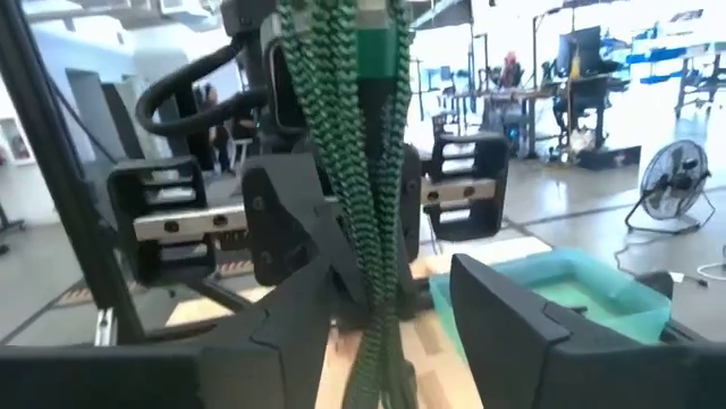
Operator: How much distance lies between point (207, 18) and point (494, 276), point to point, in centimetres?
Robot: 552.7cm
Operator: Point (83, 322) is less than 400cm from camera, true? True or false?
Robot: true
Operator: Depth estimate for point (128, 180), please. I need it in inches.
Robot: 6.1in
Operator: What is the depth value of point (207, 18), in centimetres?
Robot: 465.3cm
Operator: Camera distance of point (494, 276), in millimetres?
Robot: 88mm
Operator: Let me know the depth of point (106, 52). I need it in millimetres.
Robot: 4615mm
